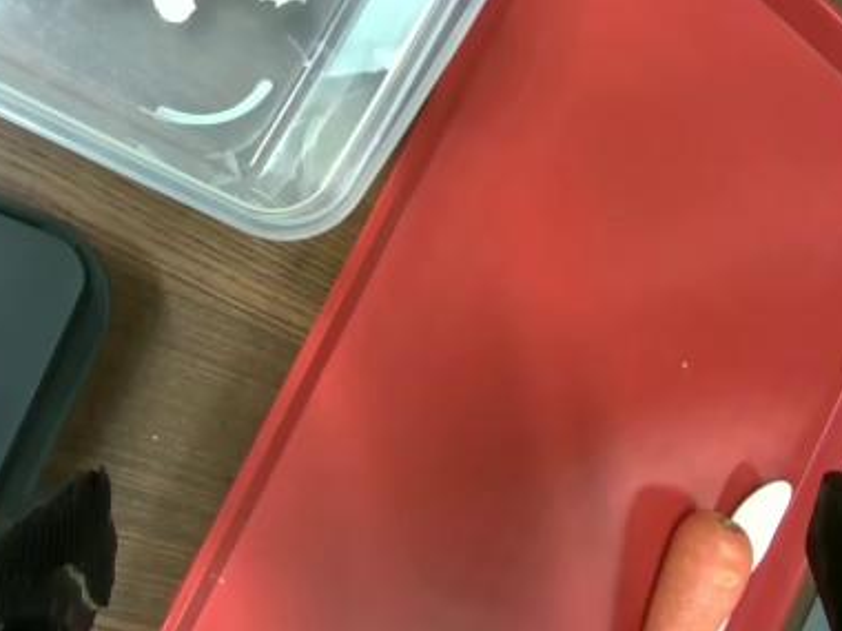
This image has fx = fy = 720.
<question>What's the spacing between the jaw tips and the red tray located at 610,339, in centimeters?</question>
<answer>23.8</answer>
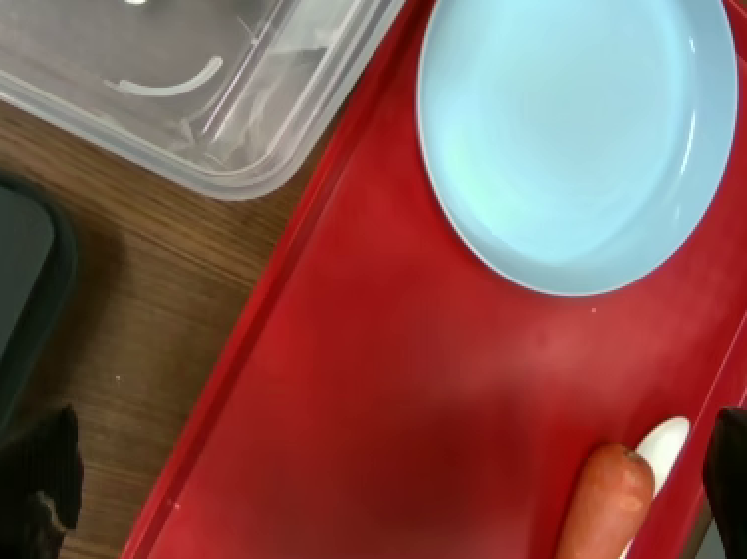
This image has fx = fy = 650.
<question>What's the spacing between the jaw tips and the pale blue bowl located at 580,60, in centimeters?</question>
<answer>26.3</answer>
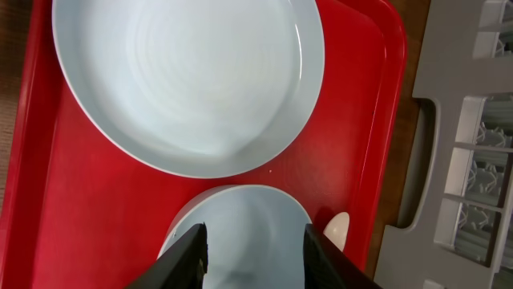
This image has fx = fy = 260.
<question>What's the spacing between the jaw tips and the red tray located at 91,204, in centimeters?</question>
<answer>13.7</answer>
